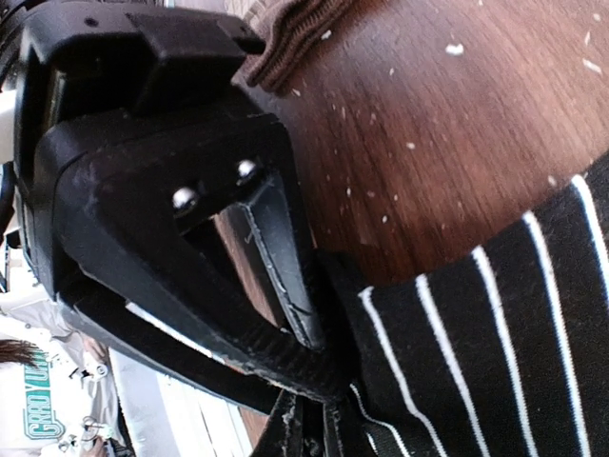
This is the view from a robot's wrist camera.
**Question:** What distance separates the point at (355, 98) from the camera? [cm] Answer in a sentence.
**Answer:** The point at (355, 98) has a depth from the camera of 9.1 cm.

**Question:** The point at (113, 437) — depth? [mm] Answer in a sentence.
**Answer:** Seen from the camera, the point at (113, 437) lies at a depth of 730 mm.

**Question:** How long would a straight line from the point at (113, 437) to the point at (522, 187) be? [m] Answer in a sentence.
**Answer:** The point at (522, 187) lies at a distance from the point at (113, 437) of about 1.152 m.

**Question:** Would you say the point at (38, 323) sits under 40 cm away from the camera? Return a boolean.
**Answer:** False

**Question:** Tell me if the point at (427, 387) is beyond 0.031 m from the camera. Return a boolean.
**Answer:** True

